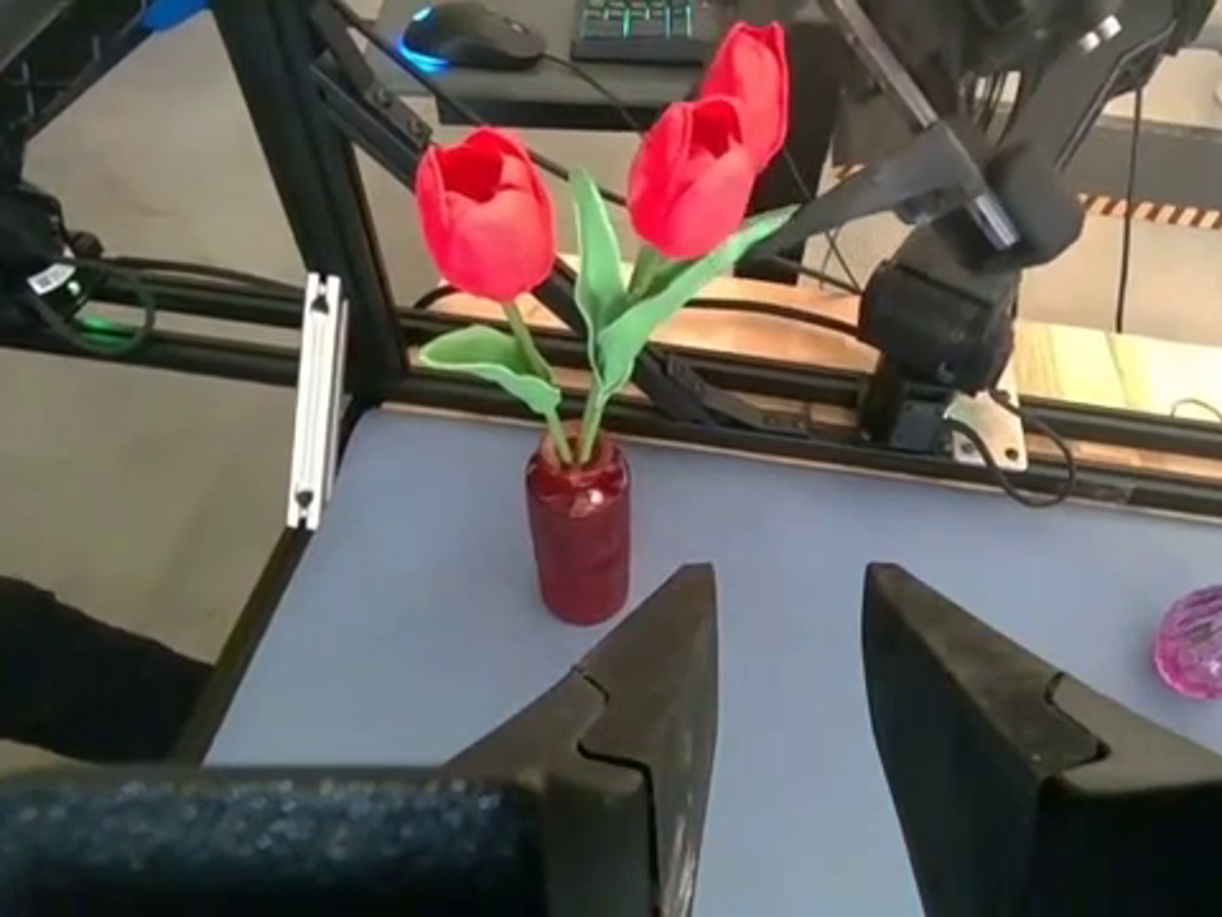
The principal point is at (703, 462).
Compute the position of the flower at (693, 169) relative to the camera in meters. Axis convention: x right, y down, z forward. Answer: [-0.006, -0.081, 0.226]
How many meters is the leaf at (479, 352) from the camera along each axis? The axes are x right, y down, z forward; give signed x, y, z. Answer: [-0.088, -0.041, 0.308]
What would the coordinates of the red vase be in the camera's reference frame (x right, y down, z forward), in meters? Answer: [-0.066, 0.016, 0.393]
